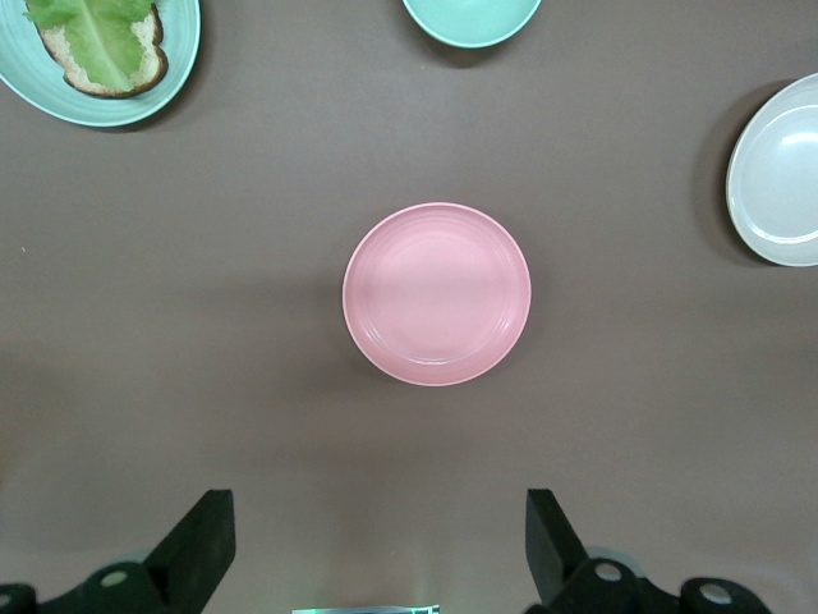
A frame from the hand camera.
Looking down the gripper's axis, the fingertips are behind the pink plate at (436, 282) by 38 centimeters.
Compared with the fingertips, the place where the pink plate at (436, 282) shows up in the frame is higher.
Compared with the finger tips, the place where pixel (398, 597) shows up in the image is lower.
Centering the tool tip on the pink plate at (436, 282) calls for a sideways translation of 4 centimeters right.
